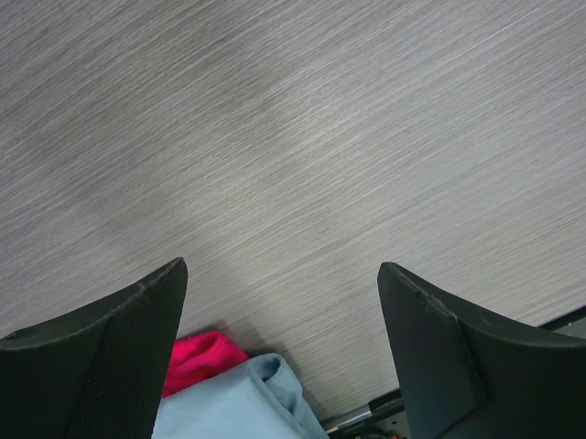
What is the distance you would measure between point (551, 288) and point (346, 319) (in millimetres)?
232

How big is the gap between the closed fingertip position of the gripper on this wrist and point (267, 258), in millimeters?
191

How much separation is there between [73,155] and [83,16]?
0.10m

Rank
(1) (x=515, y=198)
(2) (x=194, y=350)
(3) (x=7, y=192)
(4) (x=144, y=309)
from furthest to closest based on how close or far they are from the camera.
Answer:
1. (2) (x=194, y=350)
2. (1) (x=515, y=198)
3. (3) (x=7, y=192)
4. (4) (x=144, y=309)

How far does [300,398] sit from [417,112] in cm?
32.3

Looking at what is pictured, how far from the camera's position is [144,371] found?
0.341 ft

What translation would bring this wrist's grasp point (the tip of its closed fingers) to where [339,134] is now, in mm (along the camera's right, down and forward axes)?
(40, -89, 143)

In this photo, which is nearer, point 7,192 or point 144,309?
point 144,309

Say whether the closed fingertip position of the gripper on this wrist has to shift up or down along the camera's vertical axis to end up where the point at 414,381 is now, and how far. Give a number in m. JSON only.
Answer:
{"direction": "down", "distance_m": 0.031}

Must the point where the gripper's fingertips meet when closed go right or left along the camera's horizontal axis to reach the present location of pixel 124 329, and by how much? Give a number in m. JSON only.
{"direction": "left", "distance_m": 0.040}

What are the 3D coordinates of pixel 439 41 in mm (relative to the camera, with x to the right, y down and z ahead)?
(110, -135, 268)

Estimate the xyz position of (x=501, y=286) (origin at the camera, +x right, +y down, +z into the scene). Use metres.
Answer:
(0.224, 0.071, 0.385)

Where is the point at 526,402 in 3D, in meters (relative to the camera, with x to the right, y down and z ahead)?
(0.040, 0.031, 0.061)

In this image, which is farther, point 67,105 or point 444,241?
point 444,241

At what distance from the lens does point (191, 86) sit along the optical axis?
26.4 cm

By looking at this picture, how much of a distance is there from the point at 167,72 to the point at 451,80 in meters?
0.22

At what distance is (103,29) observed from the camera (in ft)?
0.80

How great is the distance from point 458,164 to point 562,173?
0.11 m

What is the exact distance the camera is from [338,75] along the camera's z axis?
10.68 inches

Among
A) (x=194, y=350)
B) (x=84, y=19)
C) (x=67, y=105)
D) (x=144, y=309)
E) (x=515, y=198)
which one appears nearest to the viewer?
(x=144, y=309)

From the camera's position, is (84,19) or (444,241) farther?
(444,241)

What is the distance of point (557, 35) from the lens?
0.900 ft

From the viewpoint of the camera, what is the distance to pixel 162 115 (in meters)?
0.27

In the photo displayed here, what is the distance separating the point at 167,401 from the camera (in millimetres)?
350

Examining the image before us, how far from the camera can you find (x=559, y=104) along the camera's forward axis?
300mm

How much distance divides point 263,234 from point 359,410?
0.28m

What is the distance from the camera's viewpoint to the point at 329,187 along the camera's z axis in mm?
312
